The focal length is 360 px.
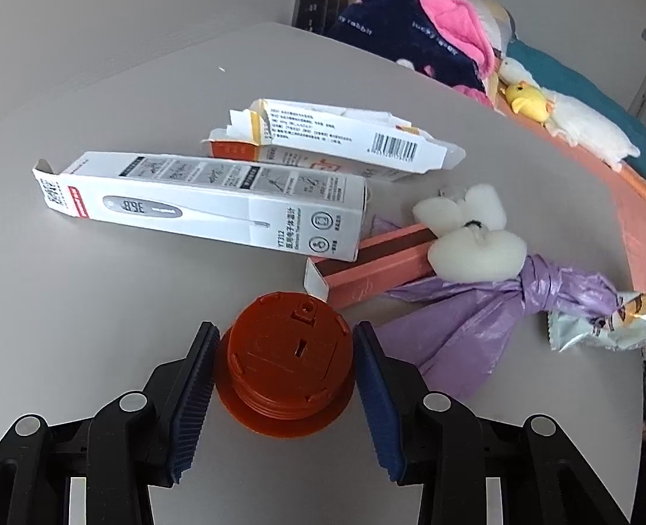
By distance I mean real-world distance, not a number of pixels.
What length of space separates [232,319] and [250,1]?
1.333 feet

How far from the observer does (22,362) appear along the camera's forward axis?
0.353ft

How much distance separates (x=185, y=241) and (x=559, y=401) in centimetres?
21.1

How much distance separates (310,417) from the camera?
99 mm

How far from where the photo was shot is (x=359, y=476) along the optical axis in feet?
0.390

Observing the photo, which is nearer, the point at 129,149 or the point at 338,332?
the point at 338,332

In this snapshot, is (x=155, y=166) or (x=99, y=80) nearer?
(x=155, y=166)

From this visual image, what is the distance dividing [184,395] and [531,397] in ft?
0.530

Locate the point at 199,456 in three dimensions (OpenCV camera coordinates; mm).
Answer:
(-42, 69, 110)

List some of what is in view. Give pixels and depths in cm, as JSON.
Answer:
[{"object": "orange-red plastic cap", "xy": [286, 368], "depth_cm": 9.3}, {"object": "white thermometer box", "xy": [202, 205], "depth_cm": 14.0}, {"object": "torn white box", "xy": [345, 144], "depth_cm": 18.5}, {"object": "pink box", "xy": [375, 267], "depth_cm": 15.2}, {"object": "knotted purple plastic bag", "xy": [474, 319], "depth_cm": 16.0}]

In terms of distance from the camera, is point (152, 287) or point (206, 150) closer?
point (152, 287)

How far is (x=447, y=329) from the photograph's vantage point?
0.513 feet

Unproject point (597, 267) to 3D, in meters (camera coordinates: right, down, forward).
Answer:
(0.226, 0.006, 0.236)

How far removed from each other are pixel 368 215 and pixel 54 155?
0.205 m

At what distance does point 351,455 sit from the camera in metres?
0.123

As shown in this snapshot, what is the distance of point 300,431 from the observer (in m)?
0.099

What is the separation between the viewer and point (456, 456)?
6.1 centimetres

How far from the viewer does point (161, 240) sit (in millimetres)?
163
